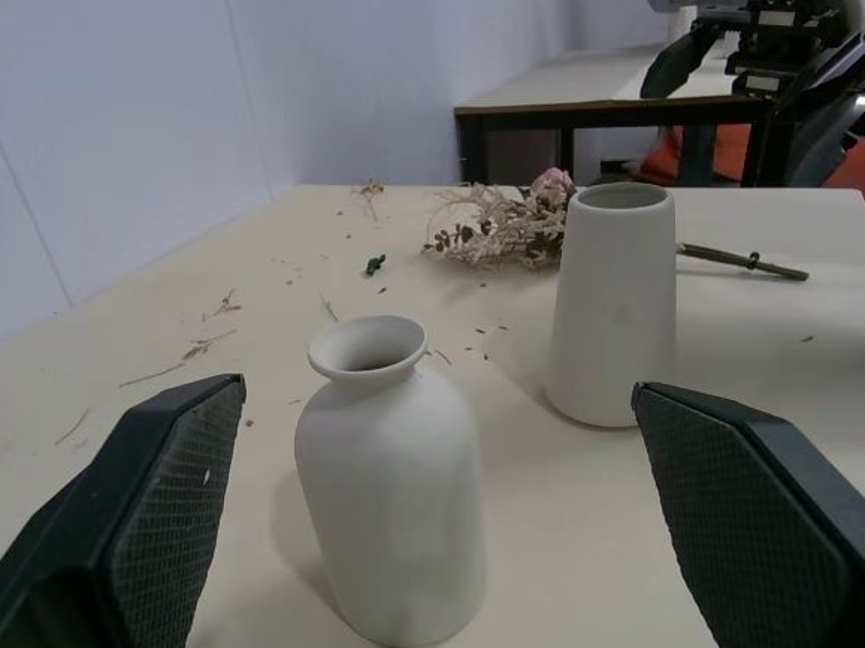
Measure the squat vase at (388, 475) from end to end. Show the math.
Actual span: about 14.0 cm
Edges: (378, 315), (399, 647)
Span in pixels = sqrt((399 - 378)^2 + (647 - 315)^2) = 333 px
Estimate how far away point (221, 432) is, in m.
0.093
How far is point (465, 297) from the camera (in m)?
0.537
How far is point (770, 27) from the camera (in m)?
0.308
